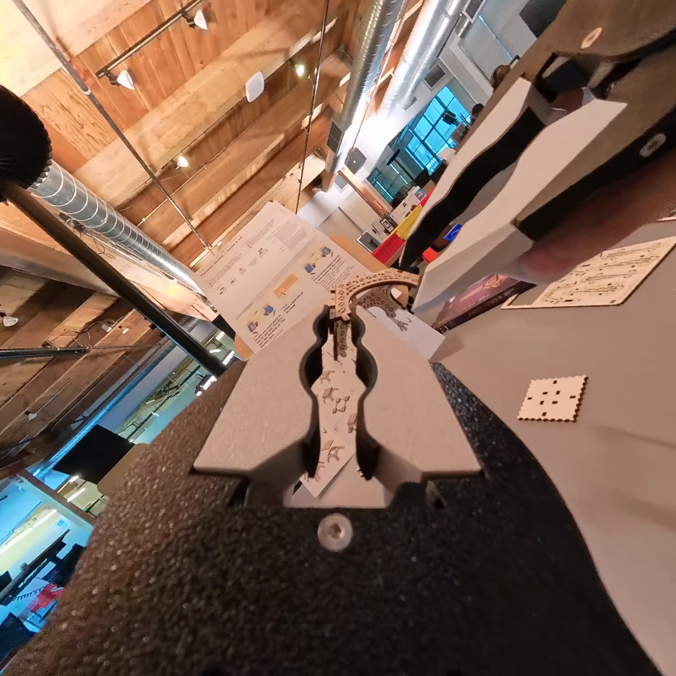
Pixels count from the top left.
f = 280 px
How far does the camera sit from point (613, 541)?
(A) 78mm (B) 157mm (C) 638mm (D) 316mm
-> B
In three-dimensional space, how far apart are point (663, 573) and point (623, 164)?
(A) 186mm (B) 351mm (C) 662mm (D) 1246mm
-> A
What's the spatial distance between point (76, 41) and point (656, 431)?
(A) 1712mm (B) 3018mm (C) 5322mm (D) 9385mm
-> B
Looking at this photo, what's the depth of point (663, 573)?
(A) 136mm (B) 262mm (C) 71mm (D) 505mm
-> A
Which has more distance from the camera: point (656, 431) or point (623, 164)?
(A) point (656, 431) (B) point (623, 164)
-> A
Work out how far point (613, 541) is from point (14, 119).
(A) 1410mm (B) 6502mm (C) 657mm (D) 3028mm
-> A
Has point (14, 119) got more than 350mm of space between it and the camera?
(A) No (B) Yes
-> B
